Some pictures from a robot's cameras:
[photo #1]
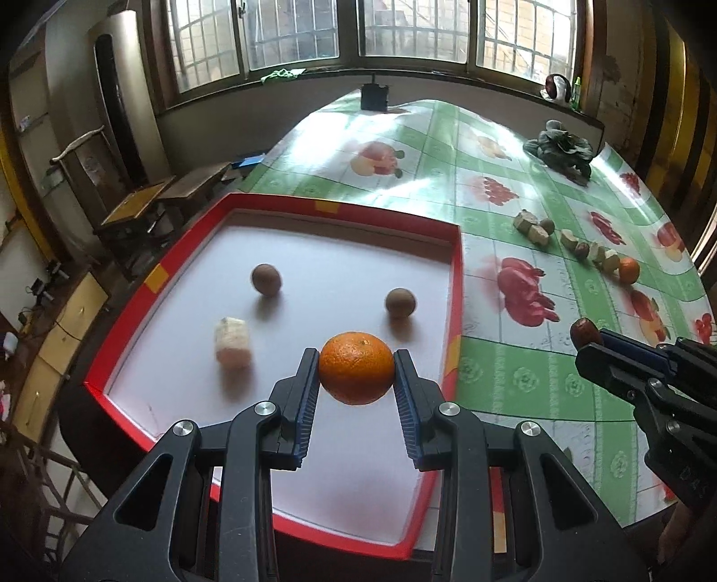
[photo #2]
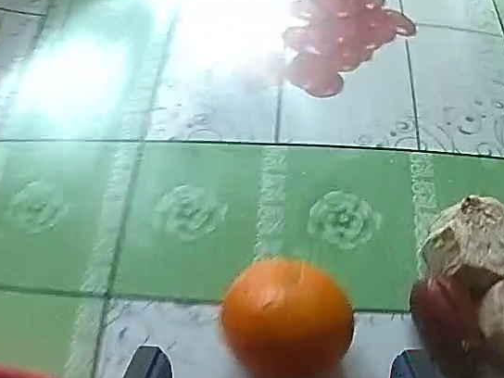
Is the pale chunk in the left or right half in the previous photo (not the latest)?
Left
